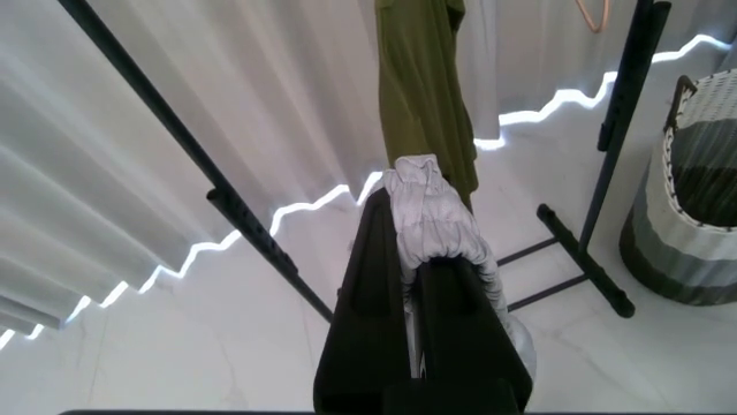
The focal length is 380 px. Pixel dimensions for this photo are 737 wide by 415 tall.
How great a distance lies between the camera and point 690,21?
1345 mm

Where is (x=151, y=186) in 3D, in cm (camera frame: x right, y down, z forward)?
(-69.9, -7.4, 121.9)

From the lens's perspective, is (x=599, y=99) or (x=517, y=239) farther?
(x=599, y=99)

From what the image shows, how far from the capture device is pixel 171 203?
4.239ft

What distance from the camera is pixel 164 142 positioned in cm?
112.0

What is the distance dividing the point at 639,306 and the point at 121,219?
62.60 inches

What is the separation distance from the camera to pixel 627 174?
122.9cm

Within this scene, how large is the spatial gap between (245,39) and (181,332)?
1002mm

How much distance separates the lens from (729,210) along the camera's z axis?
1019 millimetres

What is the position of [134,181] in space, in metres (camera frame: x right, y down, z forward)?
(-0.738, -0.088, 1.189)

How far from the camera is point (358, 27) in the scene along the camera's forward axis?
106.0cm

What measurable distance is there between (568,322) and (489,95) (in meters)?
0.783

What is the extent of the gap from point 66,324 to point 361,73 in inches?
59.48

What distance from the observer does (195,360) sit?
48.73 inches

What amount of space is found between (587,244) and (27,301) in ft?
6.295

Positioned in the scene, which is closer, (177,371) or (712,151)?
(712,151)

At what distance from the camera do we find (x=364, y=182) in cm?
147.9

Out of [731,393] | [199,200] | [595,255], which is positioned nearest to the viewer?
[731,393]

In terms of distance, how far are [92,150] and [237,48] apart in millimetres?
521

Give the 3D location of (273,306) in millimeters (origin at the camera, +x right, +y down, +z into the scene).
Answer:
(-312, 333, 1279)

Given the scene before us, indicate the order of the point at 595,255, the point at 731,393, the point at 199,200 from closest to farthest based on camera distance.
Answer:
the point at 731,393 < the point at 595,255 < the point at 199,200

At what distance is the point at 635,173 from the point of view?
4.012 feet
